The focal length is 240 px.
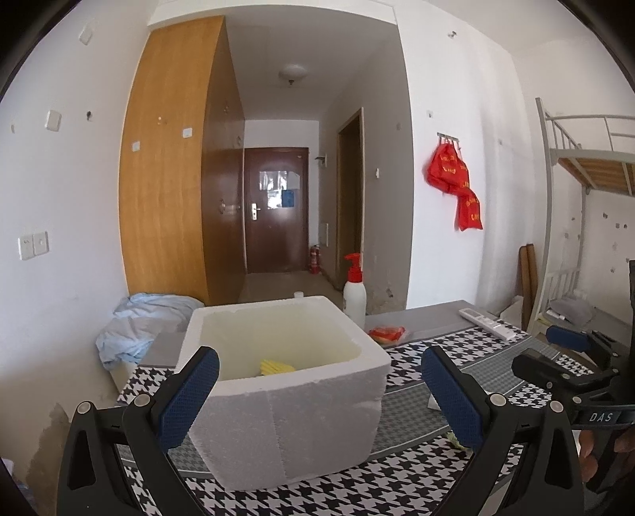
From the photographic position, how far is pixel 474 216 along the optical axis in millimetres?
1410

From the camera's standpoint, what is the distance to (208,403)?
14.1 centimetres

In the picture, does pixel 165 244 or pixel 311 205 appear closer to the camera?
pixel 165 244

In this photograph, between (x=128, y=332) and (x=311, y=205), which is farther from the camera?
(x=311, y=205)

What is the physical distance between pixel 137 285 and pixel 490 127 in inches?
113.82

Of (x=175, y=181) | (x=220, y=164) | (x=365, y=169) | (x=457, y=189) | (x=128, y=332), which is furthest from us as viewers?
(x=365, y=169)

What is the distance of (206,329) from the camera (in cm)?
25.4

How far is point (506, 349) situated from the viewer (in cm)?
42.5

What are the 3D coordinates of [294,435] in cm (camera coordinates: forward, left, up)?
(17.4, 2.1, -13.5)

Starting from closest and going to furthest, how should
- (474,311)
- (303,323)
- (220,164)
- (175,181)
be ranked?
(303,323), (474,311), (175,181), (220,164)

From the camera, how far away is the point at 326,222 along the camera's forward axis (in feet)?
11.453

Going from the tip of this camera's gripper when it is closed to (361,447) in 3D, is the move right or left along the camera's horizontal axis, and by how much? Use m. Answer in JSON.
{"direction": "right", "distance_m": 0.045}

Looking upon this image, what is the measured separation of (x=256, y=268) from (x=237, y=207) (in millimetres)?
1189

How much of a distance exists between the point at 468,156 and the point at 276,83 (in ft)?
7.300

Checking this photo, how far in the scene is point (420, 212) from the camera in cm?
141.3

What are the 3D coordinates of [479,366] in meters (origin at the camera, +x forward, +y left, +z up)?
(0.387, -0.320, -0.180)

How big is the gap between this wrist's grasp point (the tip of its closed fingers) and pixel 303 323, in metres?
0.194

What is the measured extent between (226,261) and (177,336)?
163.8cm

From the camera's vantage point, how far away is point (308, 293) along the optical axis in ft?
9.933

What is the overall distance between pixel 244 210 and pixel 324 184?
51.25 inches

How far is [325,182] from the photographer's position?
3.365 m

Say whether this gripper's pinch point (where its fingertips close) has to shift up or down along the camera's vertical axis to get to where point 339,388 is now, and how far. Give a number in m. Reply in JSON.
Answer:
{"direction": "down", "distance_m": 0.052}

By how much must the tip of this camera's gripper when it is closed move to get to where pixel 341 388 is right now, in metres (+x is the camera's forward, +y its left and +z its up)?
(0.045, -0.018, -0.053)

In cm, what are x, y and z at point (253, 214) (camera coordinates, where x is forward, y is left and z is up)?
(367.6, 103.0, 96.4)

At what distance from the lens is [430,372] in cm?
9.4

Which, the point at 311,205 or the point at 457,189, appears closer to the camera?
the point at 457,189

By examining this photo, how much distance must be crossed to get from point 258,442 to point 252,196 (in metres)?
3.833
